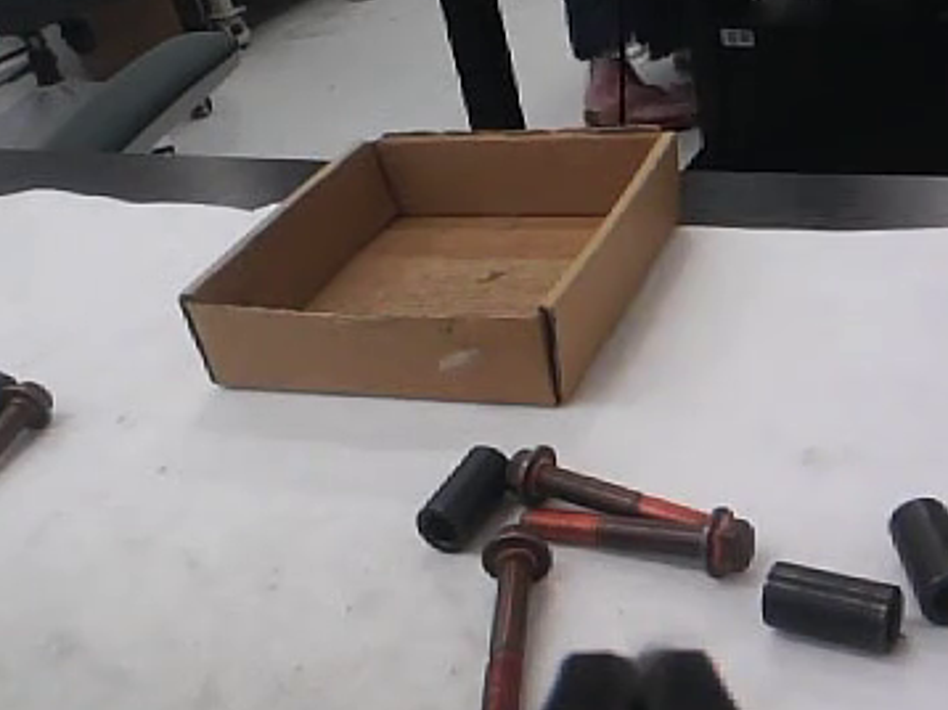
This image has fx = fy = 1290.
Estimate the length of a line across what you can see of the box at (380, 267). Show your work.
Actual size ≈ 17.2 cm
Opposite edges: (213, 267), (650, 267)
Size in the image = 650 - 213 = 437 px
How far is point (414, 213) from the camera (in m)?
0.62
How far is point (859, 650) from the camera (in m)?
0.34
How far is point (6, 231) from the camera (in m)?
0.69
